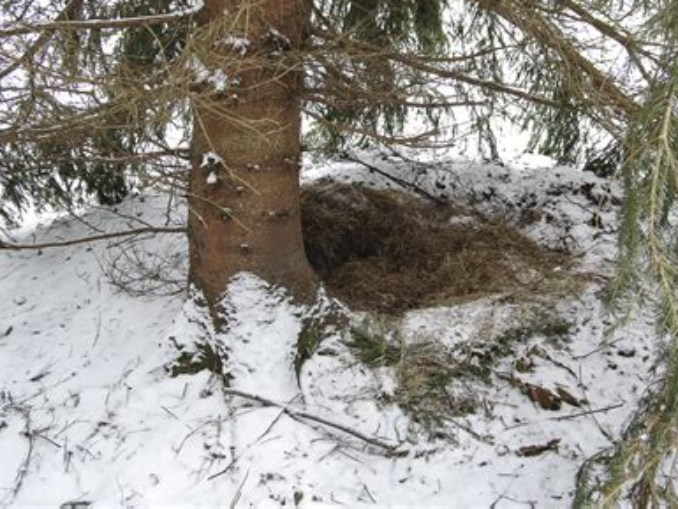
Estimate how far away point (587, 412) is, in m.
3.229
